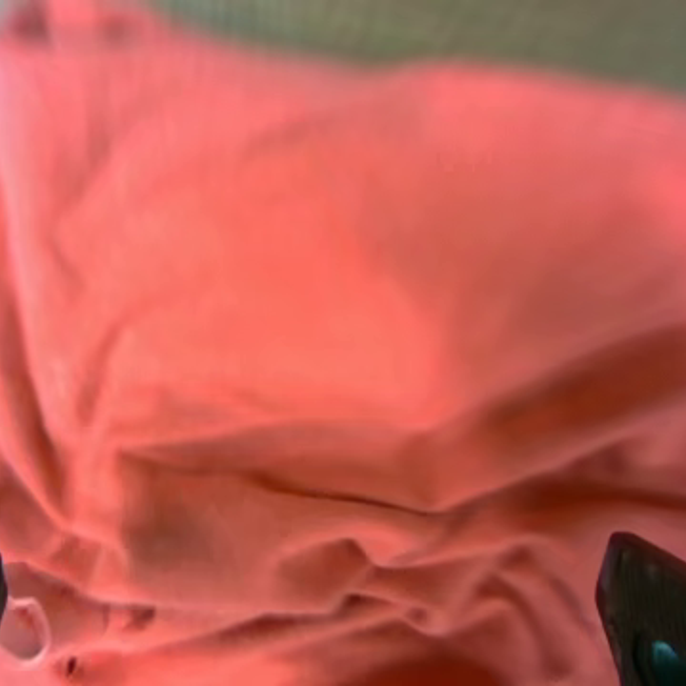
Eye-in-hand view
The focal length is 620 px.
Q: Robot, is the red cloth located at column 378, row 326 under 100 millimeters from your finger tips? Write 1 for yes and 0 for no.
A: 1
